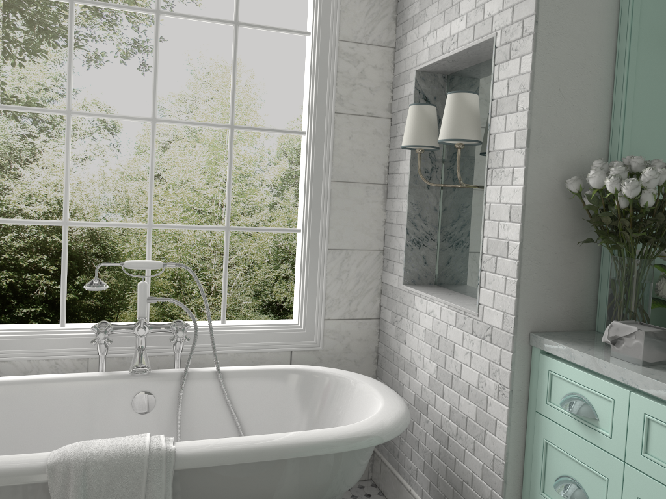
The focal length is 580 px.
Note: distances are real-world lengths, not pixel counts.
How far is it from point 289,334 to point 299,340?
67 millimetres

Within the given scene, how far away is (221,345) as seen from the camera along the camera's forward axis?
2956 millimetres

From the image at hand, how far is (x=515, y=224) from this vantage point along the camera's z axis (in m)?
2.08

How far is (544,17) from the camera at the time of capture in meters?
2.03

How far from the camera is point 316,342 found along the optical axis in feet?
10.2

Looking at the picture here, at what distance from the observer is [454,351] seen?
246 centimetres

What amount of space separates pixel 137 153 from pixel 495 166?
629cm

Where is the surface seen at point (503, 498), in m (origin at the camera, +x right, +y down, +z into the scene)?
(0.62, 1.00, 2.10)

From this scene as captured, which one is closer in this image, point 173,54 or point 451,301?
point 451,301

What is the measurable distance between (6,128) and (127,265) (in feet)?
18.4

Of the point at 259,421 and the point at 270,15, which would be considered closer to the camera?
the point at 259,421

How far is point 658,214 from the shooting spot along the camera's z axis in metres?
1.82

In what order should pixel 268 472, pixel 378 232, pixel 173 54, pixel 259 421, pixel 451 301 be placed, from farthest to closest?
pixel 173 54
pixel 378 232
pixel 259 421
pixel 451 301
pixel 268 472

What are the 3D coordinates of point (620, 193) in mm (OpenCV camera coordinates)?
(912, -101, 1825)

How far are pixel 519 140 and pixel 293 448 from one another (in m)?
1.34

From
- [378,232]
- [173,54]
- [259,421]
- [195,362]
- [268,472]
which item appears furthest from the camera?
[173,54]

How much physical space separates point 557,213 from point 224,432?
5.73ft

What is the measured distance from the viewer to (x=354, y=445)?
2.03 meters

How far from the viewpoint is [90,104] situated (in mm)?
7366

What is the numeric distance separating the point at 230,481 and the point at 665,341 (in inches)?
57.5

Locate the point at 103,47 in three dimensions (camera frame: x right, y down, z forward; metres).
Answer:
(-2.93, -2.27, 7.38)

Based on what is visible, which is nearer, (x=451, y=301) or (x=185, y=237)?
(x=451, y=301)

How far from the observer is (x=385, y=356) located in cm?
314
